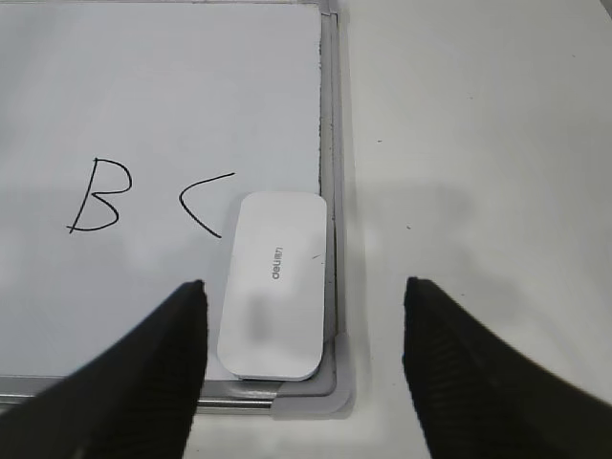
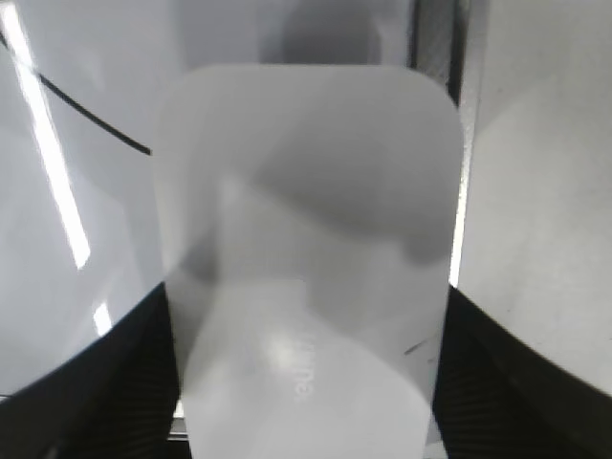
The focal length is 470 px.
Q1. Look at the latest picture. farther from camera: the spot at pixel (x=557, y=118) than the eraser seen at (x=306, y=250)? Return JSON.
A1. {"value": true}

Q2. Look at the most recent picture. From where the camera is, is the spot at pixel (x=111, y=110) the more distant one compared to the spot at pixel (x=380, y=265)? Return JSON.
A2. {"value": true}

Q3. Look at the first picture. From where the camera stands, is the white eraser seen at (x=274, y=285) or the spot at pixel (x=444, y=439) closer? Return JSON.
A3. {"value": "spot at pixel (x=444, y=439)"}

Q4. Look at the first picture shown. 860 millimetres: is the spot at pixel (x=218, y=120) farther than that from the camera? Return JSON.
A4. {"value": false}

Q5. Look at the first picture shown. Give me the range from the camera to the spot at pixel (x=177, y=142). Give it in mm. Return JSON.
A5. {"value_mm": 407}

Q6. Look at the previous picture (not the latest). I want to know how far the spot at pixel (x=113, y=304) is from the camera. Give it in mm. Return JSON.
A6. {"value_mm": 320}

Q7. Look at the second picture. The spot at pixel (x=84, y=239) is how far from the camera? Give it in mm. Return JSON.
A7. {"value_mm": 158}

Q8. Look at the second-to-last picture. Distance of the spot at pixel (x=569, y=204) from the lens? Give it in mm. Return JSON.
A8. {"value_mm": 378}

